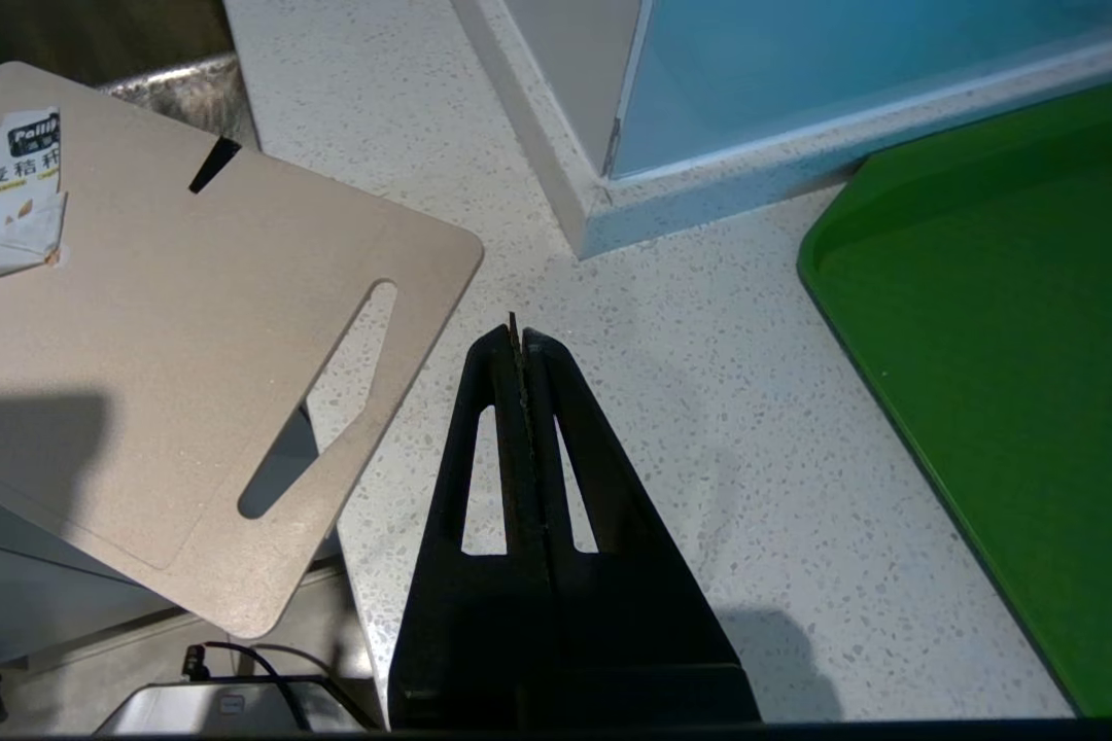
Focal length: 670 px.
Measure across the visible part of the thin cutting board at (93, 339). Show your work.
Real size ≈ 24.9 cm
Opposite edges: (1, 504), (209, 134)
Size in pixels = √((209 - 1)² + (504 - 134)²) = 424 px
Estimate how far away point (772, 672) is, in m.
0.281
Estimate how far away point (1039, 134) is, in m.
0.375
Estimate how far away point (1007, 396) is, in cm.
33.2
